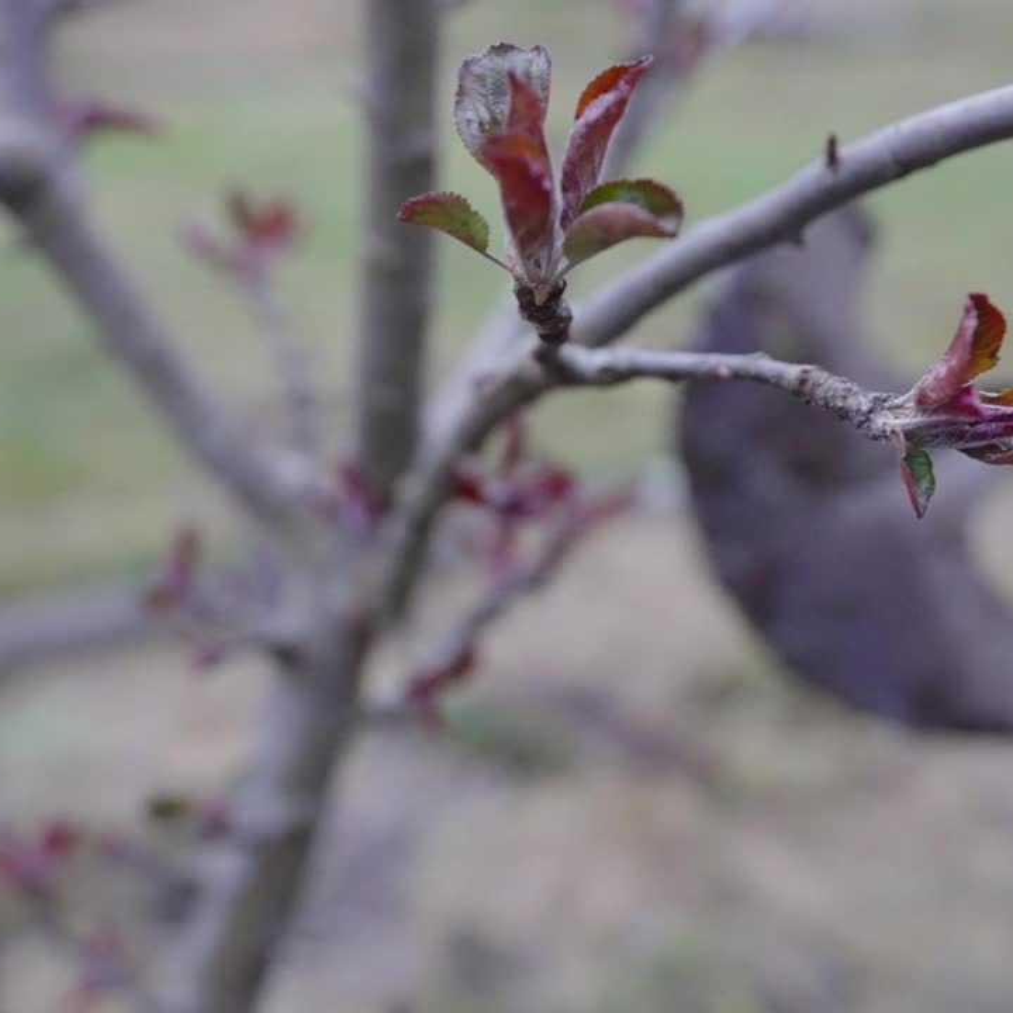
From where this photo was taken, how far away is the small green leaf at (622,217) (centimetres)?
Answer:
Approximately 25.2 centimetres.
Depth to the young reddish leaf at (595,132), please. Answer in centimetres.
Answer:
Somewhere near 25.9 centimetres.
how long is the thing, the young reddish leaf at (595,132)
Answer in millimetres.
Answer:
It's 28 millimetres long.
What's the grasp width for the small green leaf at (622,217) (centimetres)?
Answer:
Maybe 0.9 centimetres.
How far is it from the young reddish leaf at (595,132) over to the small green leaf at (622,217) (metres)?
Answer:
~0.017 metres
